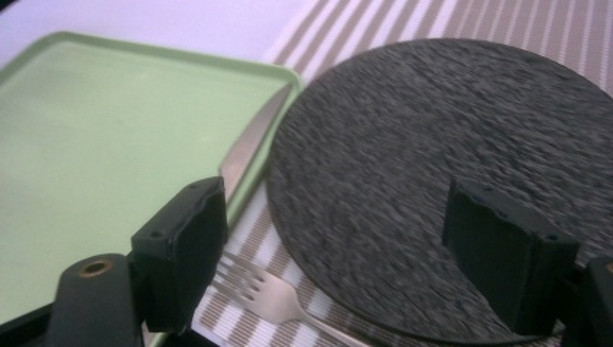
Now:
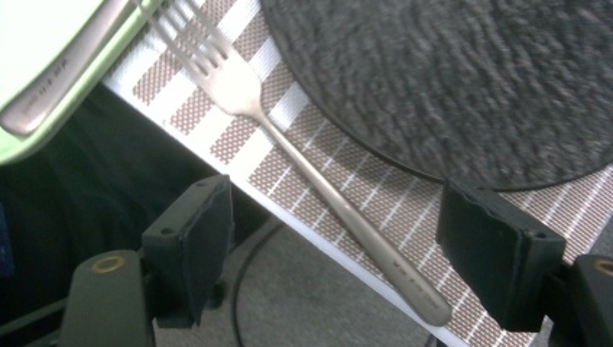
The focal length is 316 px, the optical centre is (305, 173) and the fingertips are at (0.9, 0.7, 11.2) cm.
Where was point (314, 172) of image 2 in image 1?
out of view
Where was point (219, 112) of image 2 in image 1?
[266, 323]
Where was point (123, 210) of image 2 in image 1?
out of view
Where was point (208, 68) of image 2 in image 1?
[253, 293]
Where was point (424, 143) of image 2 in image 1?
[439, 310]
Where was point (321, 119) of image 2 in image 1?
[348, 312]
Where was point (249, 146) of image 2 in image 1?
[298, 341]
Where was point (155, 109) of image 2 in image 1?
[216, 333]
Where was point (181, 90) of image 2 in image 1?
[233, 316]
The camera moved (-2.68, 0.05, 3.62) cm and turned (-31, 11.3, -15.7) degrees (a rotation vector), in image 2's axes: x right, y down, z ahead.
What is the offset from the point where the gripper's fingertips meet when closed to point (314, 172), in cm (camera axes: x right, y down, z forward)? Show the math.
Match in image 1: out of view, so can't triangulate
Depth by eye ≈ 14.6 cm
Right of the camera = (x - centre x) * depth / focal length = (314 - 305) * 14.6 / 316 = 0.4 cm
Down from the camera = (y - centre y) * depth / focal length = (172 - 173) * 14.6 / 316 = 0.0 cm
Offset = (right, down, depth) - fingertips = (0.4, 0.0, 14.6) - (0.9, 0.7, 11.2) = (-0.5, -0.7, 3.4) cm
Would the fingertips close on that exact spot? no
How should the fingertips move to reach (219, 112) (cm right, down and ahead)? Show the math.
Match in image 1: (266, 323)
Lens distortion: small
With the camera's turn undone = (266, 323) rotated by (31, -11.3, 15.7) degrees = (191, 122)
Shift in x = 191 - 219 = -28 px
Pixels from centre = 191 - 305 = -114 px
Depth = (focal length * move right - pixels from centre * move ahead) / shift = (316 * (-2.68) - (-114) * 3.62) / (-28) = (-846.88 - (-412.68)) / (-28) = -434.2 / (-28) = 15.5 cm
Right of the camera = (x - centre x) * depth / focal length = (219 - 305) * 15.5 / 316 = -4.2 cm
Down from the camera = (y - centre y) * depth / focal length = (112 - 173) * 15.5 / 316 = -3.0 cm
Offset = (right, down, depth) - fingertips = (-4.2, -3.0, 15.5) - (0.9, 0.7, 11.2) = (-5.1, -3.7, 4.3) cm
Would the fingertips close on that exact spot? no
